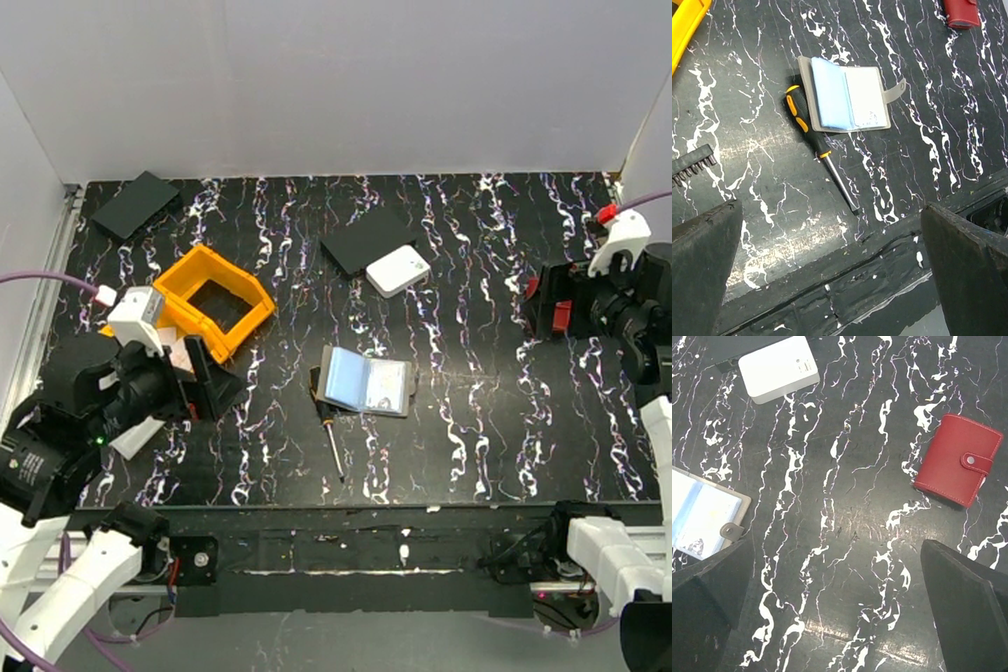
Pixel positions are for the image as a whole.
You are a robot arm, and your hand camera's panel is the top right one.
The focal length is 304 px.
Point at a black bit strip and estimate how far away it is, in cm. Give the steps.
Position in the image: (680, 168)
Edge pixels: (675, 159), (686, 179)
Span in the image = sqrt((686 - 675)^2 + (179 - 159)^2) = 23 px
Actual span ≈ 2.5 cm
Depth = focal length * actual span / span in the image = 304 * 2.5 / 23 = 33.0 cm
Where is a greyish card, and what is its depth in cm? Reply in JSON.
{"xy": [867, 98], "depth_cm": 46.7}
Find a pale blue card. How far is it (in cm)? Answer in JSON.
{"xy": [831, 92], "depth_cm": 41.6}
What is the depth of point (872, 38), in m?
0.51
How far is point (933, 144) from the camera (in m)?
0.54
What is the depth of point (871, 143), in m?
0.47
